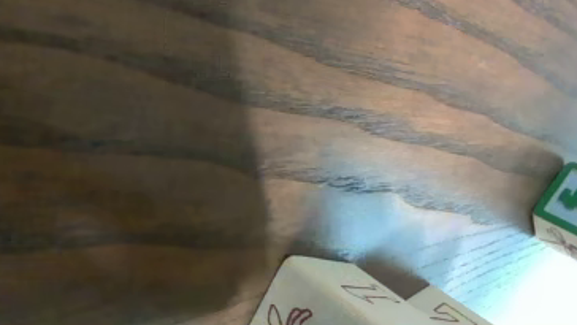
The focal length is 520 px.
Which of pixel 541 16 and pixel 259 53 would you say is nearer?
pixel 259 53

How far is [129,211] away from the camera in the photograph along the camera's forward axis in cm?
7.6

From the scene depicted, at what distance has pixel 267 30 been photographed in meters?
0.08

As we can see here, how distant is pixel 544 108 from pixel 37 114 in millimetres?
171

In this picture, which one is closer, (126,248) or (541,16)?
(126,248)

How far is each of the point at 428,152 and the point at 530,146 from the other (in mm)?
75

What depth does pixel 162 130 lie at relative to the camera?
0.244ft

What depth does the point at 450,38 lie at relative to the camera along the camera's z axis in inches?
4.69

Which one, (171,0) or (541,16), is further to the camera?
(541,16)

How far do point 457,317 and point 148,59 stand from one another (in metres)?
0.13

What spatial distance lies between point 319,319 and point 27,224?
0.199 feet

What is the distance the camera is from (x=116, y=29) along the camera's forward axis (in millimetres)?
64

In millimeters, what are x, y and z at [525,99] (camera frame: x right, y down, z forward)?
(75, -20, 166)

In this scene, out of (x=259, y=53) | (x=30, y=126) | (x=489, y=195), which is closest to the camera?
(x=30, y=126)

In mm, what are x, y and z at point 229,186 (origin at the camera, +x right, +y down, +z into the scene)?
(-10, 4, 89)

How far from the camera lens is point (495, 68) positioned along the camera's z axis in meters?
0.14

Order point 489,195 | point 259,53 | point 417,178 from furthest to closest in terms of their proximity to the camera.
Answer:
point 489,195
point 417,178
point 259,53

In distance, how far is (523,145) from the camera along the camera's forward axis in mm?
184

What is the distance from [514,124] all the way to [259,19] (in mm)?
120

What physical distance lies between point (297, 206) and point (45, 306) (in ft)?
0.17

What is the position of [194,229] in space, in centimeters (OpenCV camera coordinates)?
(-1.6, 1.1, 8.7)

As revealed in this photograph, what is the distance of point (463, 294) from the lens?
0.681ft

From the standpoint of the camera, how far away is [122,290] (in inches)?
3.21
